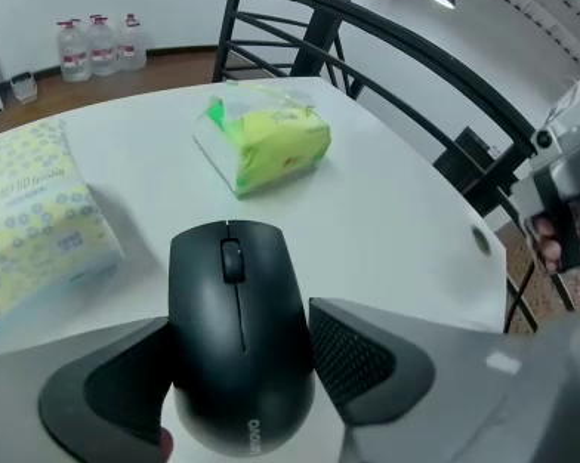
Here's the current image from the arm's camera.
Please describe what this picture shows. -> A gripper's two jaws are positioned around a black computer mouse above a white table that also holds a green and yellow soft package and a larger patterned package, with clear bottles in the background.
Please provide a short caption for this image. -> Gripper at a black computer mouse
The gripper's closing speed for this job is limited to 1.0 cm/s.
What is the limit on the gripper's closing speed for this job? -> 1.0 cm/s
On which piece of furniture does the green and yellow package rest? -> On the white table
i need the depth for the white table at 404,222
I need it in cm. -> 31.2 cm
